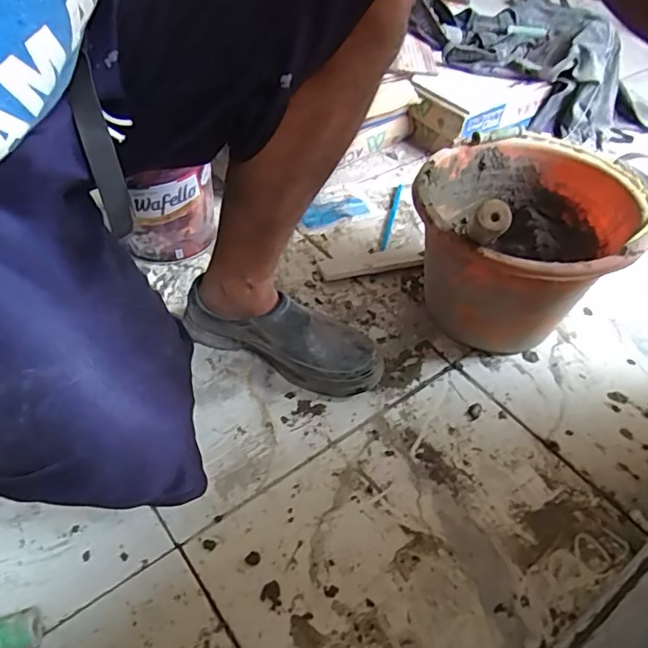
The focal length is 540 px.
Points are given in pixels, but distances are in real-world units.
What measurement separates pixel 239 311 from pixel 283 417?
0.140 metres

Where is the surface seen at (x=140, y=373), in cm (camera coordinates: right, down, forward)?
(-11.5, 3.1, 34.1)

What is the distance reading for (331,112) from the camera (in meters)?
0.470

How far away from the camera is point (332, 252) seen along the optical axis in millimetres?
881

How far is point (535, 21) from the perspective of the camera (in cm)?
127.3

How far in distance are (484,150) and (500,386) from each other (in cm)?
32.9

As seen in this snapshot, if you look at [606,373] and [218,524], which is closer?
[218,524]

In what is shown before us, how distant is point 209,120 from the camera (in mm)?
485

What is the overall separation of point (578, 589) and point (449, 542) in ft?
0.431

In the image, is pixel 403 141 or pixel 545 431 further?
pixel 403 141

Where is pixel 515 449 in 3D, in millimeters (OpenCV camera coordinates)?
(227, 149, 644)

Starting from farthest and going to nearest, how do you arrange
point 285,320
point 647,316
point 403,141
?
point 403,141
point 647,316
point 285,320

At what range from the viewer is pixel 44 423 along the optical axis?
31.2 cm

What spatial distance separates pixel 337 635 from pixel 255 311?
0.359m

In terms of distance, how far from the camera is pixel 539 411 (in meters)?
0.686

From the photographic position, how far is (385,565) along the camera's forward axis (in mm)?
545

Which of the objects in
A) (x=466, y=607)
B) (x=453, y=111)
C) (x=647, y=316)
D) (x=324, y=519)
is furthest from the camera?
(x=453, y=111)

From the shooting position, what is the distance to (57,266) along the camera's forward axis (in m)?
0.358

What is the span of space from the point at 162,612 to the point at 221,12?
1.689ft

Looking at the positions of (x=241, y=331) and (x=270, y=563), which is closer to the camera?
(x=270, y=563)

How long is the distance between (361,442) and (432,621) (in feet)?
0.657

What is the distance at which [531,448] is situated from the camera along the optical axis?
650mm

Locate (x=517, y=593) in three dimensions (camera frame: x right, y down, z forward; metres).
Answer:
(0.190, 0.264, 0.533)
